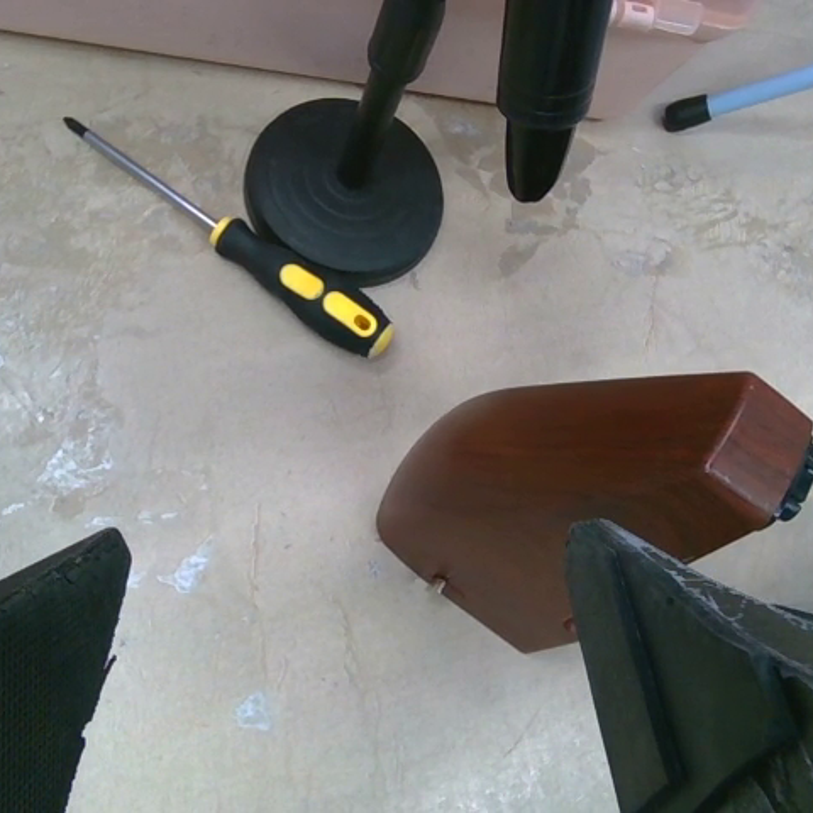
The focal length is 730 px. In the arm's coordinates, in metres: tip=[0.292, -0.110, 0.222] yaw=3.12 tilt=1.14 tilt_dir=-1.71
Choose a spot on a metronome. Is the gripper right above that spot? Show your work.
Metronome: at (590, 483)
Going straight down, the gripper lands at: (266, 591)
Gap right in the image ≈ 0.085 m
Gap up in the image ≈ 0.025 m
Image right, in the arm's axes = (cos(yaw), sin(yaw)) = (cos(3.12), sin(3.12)) = (-1.000, 0.022)
Image up, in the arm's axes = (-sin(yaw), cos(yaw)) = (-0.022, -1.000)
Move = gap right · image right + gap up · image up = 0.085 · (-1.000, 0.022) + 0.025 · (-0.022, -1.000) = (-0.086, -0.023) m
New position = tip + move = (0.292, -0.110) + (-0.086, -0.023) = (0.206, -0.133) m
Distance to move = √((-0.086)² + (-0.023)²) = 0.089 m
Lined up (within 0.02 m)? 0.089 ≥ 0.02, so no
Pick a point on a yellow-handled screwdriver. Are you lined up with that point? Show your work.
Yellow-handled screwdriver: at (302, 297)
Going straight down, the gripper lands at: (266, 591)
Gap right in the image ≈ 0.008 m
Gap up in the image ≈ 0.138 m
Image right, in the arm's axes = (cos(yaw), sin(yaw)) = (cos(3.12), sin(3.12)) = (-1.000, 0.022)
Image up, in the arm's axes = (-sin(yaw), cos(yaw)) = (-0.022, -1.000)
Move = gap right · image right + gap up · image up = 0.008 · (-1.000, 0.022) + 0.138 · (-0.022, -1.000) = (-0.011, -0.138) m
New position = tip + move = (0.292, -0.110) + (-0.011, -0.138) = (0.281, -0.248) m
Distance to move = √((-0.011)² + (-0.138)²) = 0.138 m
Lined up (within 0.02 m)? 0.138 ≥ 0.02, so no
